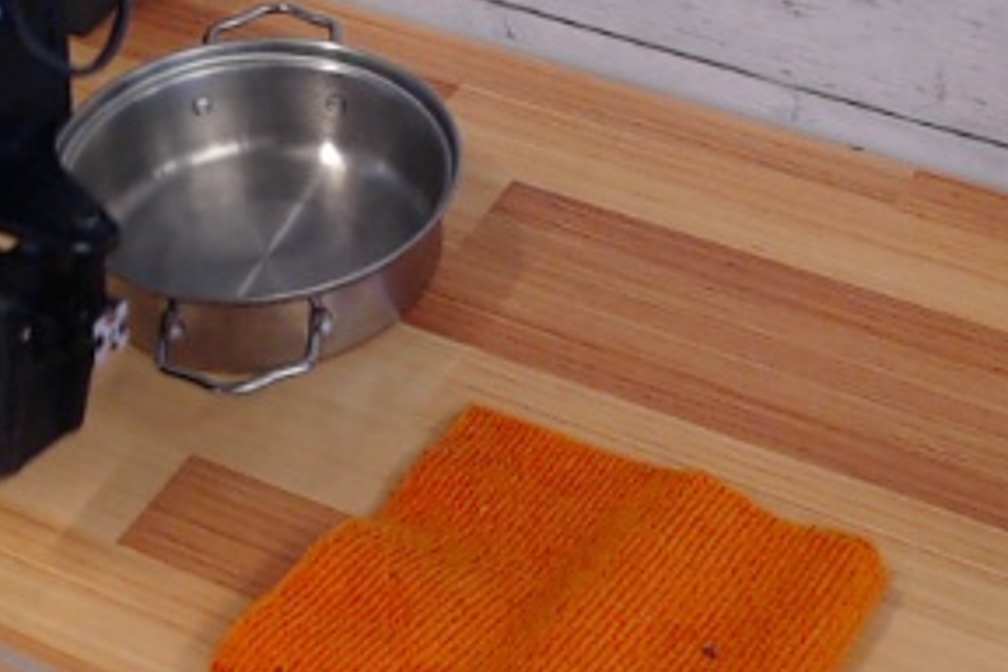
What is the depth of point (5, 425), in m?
0.430
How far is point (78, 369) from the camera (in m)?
0.445
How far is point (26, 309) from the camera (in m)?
0.413
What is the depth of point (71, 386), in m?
0.449
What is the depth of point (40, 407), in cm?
44.6
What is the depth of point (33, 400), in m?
0.443
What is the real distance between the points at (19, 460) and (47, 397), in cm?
1.6
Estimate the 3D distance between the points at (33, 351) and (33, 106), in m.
0.051
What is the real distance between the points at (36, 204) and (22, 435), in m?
0.050
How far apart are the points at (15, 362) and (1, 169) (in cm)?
3.8
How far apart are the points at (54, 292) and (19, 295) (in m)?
0.009
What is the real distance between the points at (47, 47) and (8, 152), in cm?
2.3
